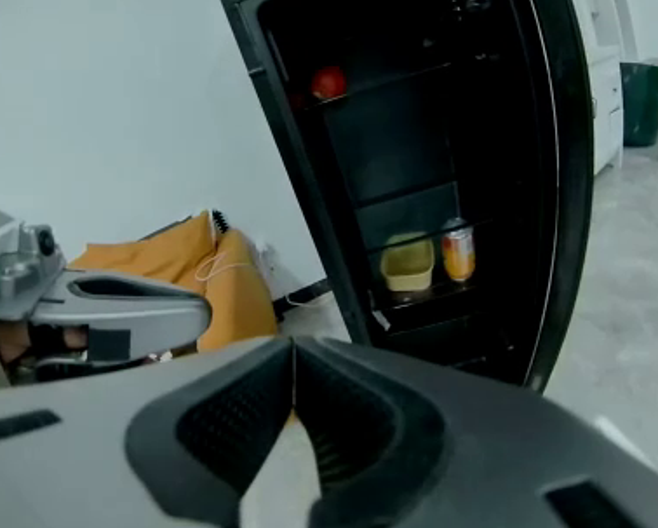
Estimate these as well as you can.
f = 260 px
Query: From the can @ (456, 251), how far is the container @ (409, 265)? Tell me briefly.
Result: Best guess: 11.2 centimetres.
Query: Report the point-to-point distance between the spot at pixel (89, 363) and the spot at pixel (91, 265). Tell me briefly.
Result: Approximately 100.6 centimetres.
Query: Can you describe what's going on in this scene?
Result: A gripper with dark, ridged fingertips is in the foreground, facing a black cabinet that looks like a small fridge with a few items on its shelves. To the left, another grey mechanical part sits near some orange-brown material against a pale wall. A grey floor and white furniture are visible on the right.
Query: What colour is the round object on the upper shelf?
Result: It's red.
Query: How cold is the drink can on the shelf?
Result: I can't tell its temperature from a photo.
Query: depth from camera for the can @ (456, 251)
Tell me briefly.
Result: I'd say 50.5 centimetres.
